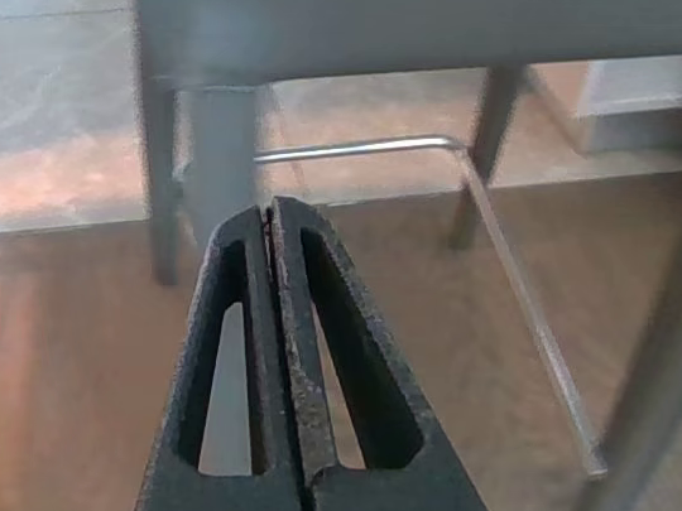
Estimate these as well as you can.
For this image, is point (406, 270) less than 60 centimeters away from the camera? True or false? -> false
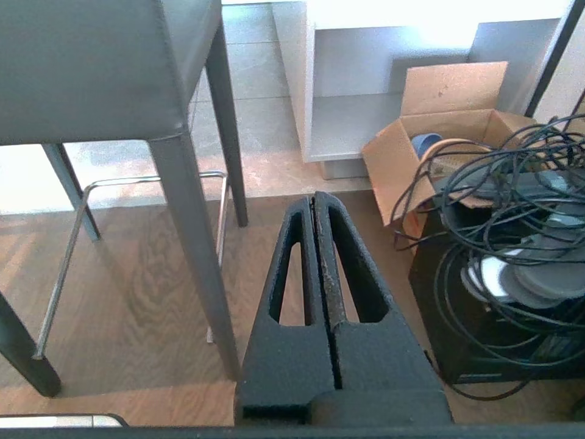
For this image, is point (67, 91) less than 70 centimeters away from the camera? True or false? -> true
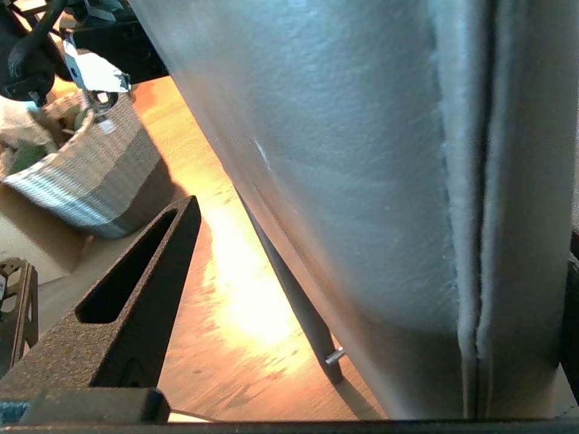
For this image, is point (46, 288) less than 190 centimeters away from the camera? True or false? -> true
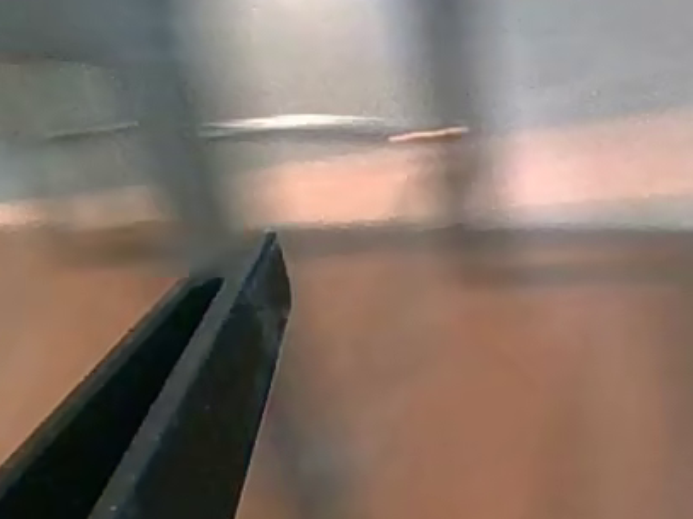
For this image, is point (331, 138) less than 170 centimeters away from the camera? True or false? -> true
